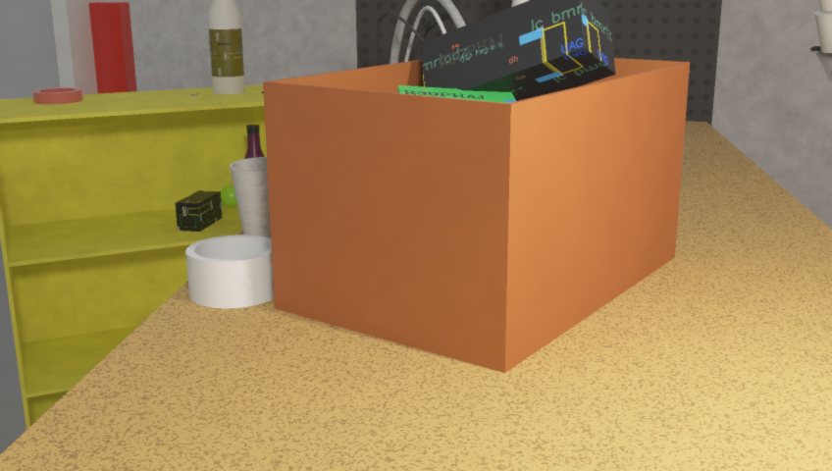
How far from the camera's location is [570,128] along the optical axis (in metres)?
0.780

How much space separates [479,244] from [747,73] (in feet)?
11.910

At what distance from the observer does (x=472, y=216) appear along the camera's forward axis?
0.737 meters

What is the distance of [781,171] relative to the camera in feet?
13.354

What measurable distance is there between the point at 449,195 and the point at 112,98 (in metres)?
1.577

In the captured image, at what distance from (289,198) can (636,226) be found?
0.352m

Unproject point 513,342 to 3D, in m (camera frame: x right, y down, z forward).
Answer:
(0.080, 0.088, 0.758)

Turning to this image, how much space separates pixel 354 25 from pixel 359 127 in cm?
395.7

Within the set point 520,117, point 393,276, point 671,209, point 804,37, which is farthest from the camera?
point 804,37

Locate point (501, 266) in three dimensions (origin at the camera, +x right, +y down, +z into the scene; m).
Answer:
(0.068, 0.025, 0.731)

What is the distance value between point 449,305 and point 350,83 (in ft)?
0.928

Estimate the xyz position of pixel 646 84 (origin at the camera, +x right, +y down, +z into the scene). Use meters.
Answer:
(0.225, -0.147, 0.900)

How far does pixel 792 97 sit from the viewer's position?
397.6cm

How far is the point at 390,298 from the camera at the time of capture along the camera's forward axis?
809mm

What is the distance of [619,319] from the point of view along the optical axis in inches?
34.15

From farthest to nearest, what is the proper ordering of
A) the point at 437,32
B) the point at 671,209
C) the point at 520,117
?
the point at 437,32, the point at 671,209, the point at 520,117

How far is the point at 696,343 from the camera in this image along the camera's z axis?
31.89 inches

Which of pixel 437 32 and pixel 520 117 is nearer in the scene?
pixel 520 117

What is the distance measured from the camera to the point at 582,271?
2.778 ft

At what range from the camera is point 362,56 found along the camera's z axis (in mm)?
2010

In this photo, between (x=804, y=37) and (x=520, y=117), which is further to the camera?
(x=804, y=37)

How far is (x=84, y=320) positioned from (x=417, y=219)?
1.774m
